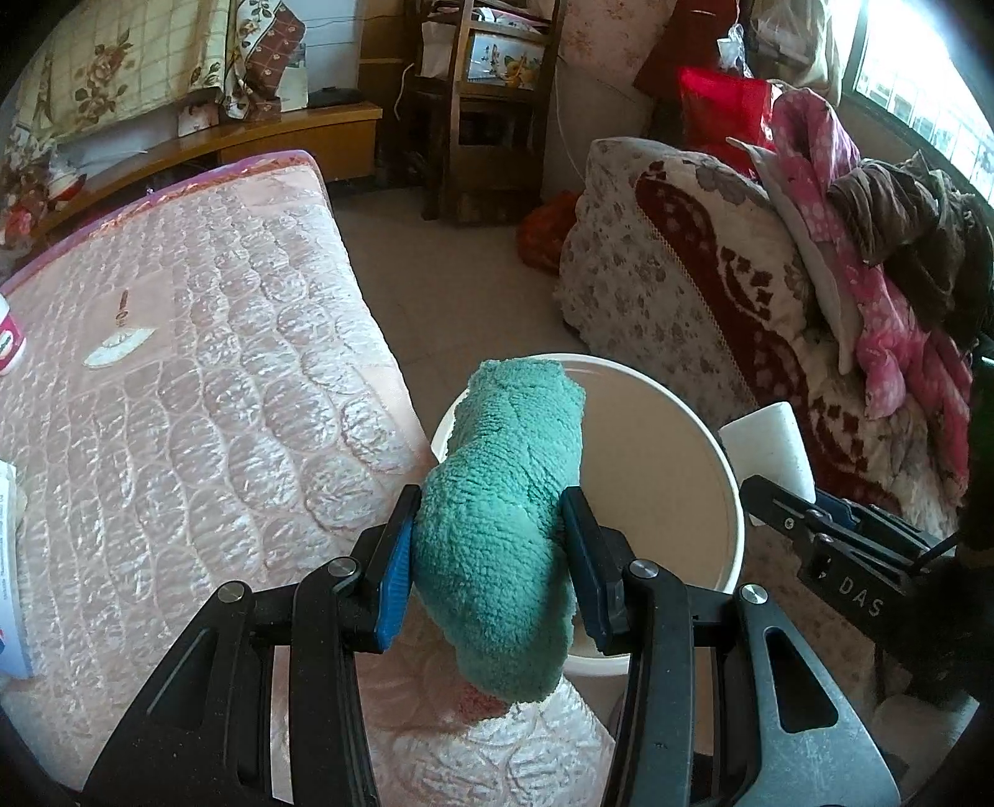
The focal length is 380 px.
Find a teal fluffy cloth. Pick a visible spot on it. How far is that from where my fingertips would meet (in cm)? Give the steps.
Where the fingertips would meet: pixel (491, 505), depth ≈ 13.1 cm
Teal fluffy cloth: pixel (488, 559), depth ≈ 8.9 cm
Forward = object depth − fingertip depth = 8.9 − 13.1 = -4.2 cm
Right of the fingertips ≈ -0.1 cm
Down from the fingertips ≈ 0.3 cm
Distance = √(forward² + right² + down²) = √((-4.2)² + (-0.1)² + 0.3²) = 4.2 cm
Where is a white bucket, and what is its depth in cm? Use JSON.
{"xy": [657, 480], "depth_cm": 36.7}
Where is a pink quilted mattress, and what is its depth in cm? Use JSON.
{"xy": [209, 416], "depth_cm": 15.4}
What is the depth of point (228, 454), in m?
0.14
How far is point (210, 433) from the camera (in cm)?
14.8
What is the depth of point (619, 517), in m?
0.43
